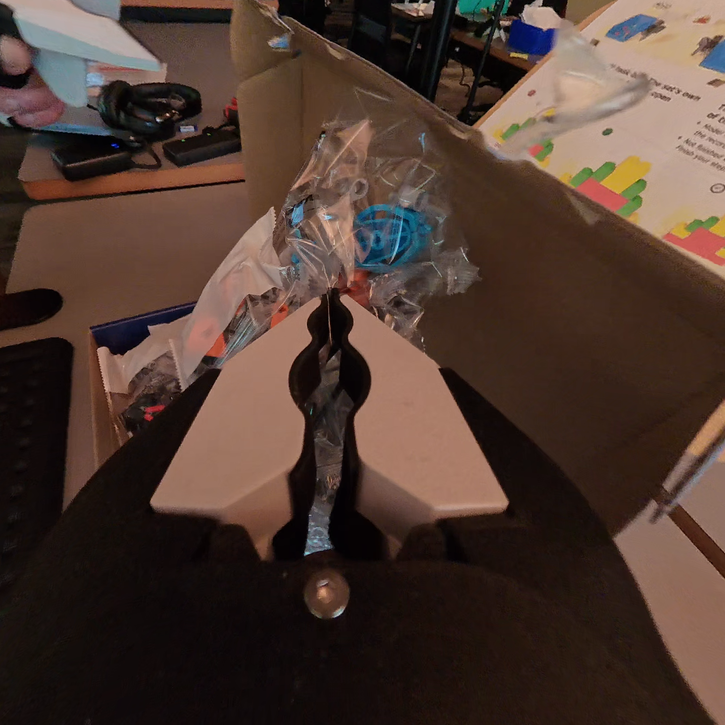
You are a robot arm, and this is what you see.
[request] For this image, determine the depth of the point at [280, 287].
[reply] 168 millimetres
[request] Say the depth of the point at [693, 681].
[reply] 308 millimetres
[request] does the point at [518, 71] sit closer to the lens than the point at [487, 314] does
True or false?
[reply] false
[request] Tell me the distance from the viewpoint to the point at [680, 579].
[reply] 349 millimetres
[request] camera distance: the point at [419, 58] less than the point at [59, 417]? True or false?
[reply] false
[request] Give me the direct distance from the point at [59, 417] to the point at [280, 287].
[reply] 313 millimetres
